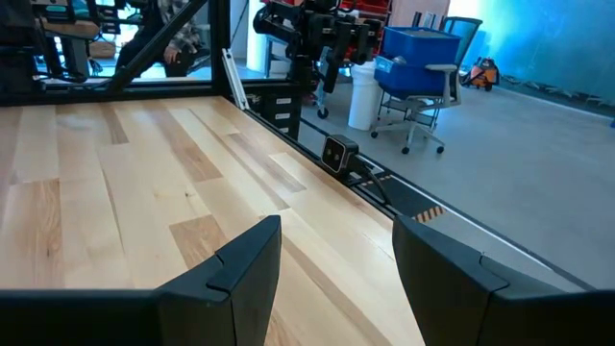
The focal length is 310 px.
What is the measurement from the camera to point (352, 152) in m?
0.477

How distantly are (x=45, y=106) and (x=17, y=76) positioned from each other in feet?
0.195

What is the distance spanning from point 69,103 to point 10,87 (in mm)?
84

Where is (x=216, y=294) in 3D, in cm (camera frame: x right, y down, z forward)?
(-1.7, 2.2, 5.7)

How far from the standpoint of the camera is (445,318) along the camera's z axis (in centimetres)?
7.2

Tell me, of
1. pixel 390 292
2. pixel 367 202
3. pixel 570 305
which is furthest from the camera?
pixel 367 202

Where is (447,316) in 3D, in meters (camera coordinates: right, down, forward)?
(0.031, 0.032, 0.071)

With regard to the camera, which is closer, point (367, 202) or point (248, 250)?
point (248, 250)

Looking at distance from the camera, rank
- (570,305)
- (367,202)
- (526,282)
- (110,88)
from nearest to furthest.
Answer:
(570,305) → (526,282) → (367,202) → (110,88)

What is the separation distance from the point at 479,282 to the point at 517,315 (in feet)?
0.036

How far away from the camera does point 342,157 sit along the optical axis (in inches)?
18.64

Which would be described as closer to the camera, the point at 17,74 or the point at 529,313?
the point at 529,313

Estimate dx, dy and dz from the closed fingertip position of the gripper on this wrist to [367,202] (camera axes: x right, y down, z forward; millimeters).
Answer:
(70, 17, 330)

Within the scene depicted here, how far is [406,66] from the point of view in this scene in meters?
2.445

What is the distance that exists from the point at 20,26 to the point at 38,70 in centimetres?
8.8

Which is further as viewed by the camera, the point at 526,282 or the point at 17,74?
the point at 17,74

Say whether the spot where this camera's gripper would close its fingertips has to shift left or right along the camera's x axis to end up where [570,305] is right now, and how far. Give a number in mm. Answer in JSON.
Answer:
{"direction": "right", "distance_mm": 24}

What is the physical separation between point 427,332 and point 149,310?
0.072 metres

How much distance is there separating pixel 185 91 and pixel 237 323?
753mm

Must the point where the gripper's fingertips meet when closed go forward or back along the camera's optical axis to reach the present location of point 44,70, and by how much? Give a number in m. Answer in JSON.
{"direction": "forward", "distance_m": 0.482}

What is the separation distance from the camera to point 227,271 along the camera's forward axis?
0.067 m

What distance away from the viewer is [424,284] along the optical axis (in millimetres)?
81

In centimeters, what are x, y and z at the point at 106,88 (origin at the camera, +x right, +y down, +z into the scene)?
(-42.3, -18.3, 63.8)

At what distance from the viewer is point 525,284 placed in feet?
0.196

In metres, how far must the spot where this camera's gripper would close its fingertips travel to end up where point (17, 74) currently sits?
0.716

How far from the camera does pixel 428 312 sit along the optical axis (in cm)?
8.1

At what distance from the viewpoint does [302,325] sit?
0.850ft
